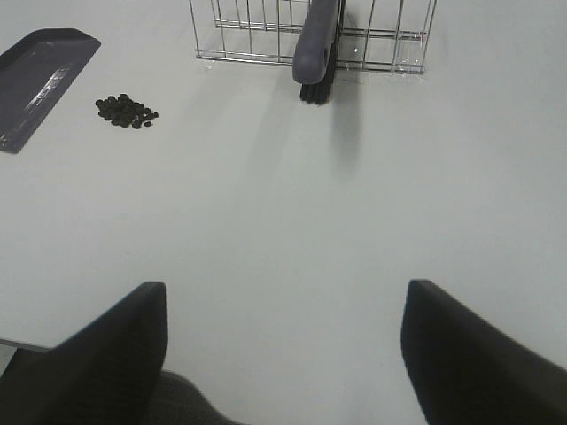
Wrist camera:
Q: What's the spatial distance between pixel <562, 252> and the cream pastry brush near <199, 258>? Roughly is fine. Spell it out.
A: not in the image
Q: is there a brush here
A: yes
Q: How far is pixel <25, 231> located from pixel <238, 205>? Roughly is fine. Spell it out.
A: twenty centimetres
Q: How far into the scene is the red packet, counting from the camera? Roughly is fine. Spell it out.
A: red packet not visible
